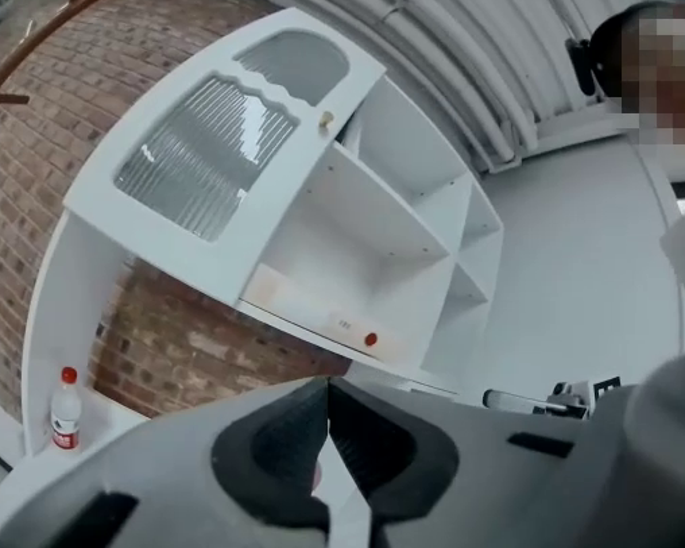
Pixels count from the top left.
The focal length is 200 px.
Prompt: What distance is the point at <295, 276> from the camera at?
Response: 525 mm

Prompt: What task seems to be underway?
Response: Placing or retrieving items at a cabinet

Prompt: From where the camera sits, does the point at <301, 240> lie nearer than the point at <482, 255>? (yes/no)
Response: Yes

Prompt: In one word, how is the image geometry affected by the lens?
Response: Distorted

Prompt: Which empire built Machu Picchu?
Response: The Inca Empire

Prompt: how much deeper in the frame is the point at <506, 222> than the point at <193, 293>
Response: 560 mm

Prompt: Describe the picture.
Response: A gripper's wide-angle view shows a white cabinet with an open glass-paned door and mostly empty shelves, beside a brick-patterned wall and a bottle with a red cap.

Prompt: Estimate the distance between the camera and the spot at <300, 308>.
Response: 288 mm

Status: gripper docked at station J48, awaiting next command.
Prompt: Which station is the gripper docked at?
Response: Station J48

